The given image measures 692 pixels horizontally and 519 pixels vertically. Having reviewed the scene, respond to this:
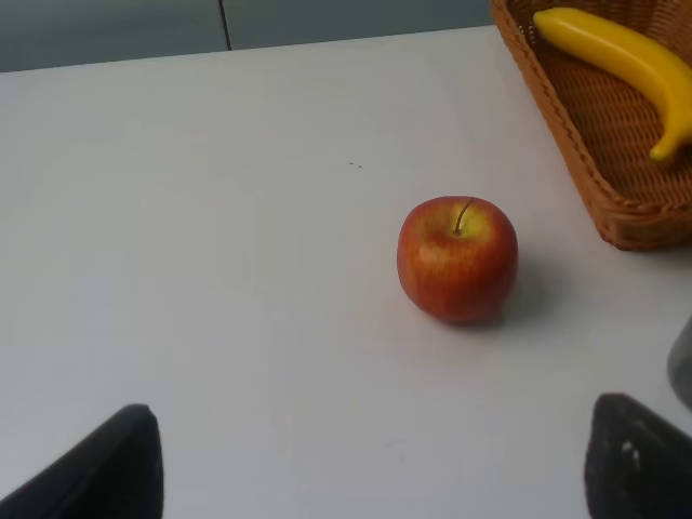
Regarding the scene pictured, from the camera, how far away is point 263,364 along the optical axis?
429 mm

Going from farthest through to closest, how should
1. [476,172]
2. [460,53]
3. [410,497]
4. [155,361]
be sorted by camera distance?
[460,53], [476,172], [155,361], [410,497]

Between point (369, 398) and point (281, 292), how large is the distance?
10.4 centimetres

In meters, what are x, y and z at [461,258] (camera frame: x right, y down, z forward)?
(0.066, -0.003, 0.397)

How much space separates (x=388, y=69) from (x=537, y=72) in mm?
167

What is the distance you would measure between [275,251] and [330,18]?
347mm

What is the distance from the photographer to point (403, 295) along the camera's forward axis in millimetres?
463

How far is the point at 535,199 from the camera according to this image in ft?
1.711

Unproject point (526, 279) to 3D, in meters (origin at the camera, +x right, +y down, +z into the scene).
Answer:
(0.124, 0.011, 0.470)

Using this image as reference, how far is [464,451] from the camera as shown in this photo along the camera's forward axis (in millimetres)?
388

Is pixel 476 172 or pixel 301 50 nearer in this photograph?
pixel 476 172

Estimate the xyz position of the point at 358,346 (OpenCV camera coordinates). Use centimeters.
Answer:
(0.4, 5.5, 43.7)

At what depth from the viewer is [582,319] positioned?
1.466ft

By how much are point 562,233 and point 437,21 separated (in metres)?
0.353

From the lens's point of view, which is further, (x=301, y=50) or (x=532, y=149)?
(x=301, y=50)

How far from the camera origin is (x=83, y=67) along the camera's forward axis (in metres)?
0.645

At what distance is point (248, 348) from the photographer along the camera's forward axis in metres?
0.438

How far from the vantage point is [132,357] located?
436 mm

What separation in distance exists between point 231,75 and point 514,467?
0.444m

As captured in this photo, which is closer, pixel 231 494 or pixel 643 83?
pixel 231 494

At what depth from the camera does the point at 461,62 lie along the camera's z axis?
0.641 meters

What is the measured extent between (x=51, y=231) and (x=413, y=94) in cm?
33.3

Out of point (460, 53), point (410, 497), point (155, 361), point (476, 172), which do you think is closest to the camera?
point (410, 497)
